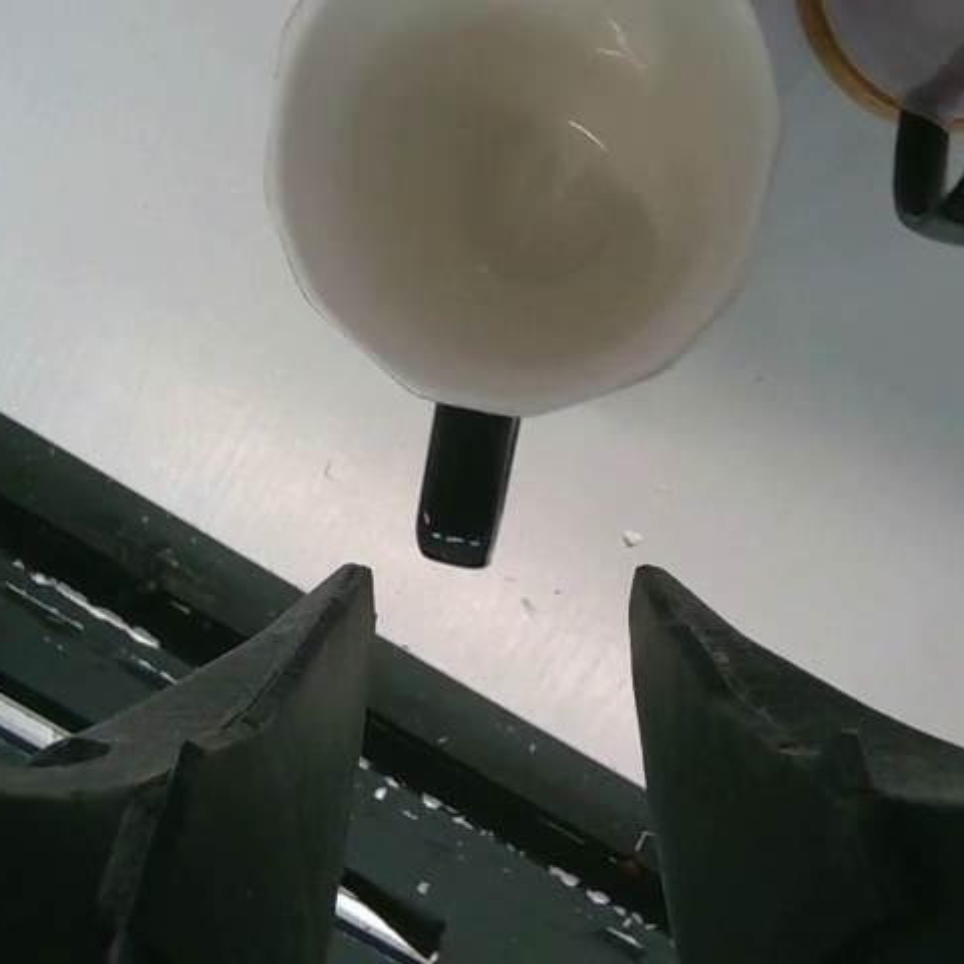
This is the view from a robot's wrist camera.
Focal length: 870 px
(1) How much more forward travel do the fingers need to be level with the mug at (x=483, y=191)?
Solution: Roughly 5.6 cm ahead of the tips.
